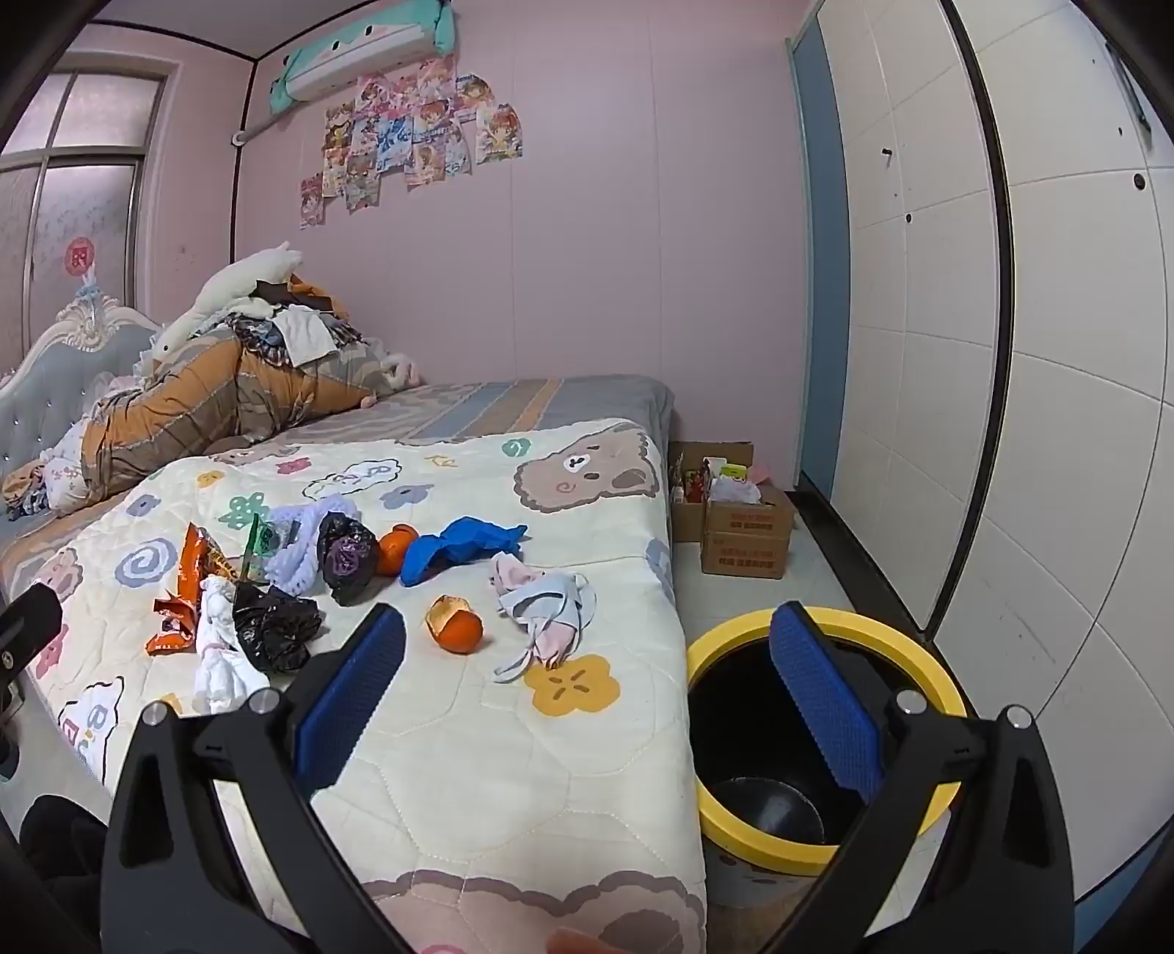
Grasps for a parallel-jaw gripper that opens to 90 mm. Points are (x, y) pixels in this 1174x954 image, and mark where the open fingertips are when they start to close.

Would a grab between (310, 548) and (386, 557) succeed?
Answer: Yes

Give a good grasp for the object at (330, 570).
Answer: [[310, 564], [389, 546]]

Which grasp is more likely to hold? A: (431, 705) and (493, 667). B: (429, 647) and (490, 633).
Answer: B

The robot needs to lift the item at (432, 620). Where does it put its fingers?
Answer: [[418, 608], [497, 652]]

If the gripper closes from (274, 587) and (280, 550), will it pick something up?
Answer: No

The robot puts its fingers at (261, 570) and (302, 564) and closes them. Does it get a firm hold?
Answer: Yes

